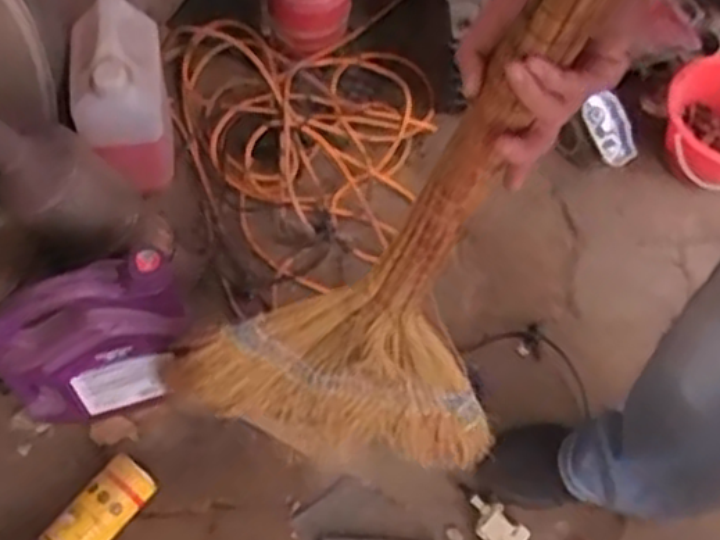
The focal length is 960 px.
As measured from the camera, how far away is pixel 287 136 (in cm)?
136.2

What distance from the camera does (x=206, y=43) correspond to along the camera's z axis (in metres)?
1.479

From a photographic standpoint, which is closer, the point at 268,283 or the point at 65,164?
the point at 65,164

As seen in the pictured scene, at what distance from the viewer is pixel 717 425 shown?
854mm

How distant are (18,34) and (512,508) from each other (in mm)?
849

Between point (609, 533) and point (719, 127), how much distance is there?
614 mm

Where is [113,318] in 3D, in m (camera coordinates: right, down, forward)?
(-0.259, 0.051, 1.000)

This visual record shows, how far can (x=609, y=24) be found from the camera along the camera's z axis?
54.1 centimetres

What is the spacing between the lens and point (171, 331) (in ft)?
3.469

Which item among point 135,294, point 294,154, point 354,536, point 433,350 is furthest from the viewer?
point 294,154

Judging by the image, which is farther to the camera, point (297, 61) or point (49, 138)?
point (297, 61)

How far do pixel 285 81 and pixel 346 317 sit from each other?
661 mm

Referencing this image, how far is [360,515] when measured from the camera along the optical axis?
3.950 ft

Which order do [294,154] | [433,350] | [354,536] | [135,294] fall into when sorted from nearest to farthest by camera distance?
1. [433,350]
2. [135,294]
3. [354,536]
4. [294,154]

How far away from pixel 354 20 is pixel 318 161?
0.247m

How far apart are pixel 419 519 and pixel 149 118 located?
60.1 centimetres

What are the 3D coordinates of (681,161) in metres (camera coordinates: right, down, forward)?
(0.454, -0.153, 1.375)

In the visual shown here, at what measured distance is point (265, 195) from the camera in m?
1.383

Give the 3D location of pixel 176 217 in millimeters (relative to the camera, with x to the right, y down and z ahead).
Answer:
(-265, -76, 1379)

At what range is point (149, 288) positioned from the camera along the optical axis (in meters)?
1.007

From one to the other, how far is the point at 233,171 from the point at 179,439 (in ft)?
1.289

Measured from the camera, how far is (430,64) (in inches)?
59.38
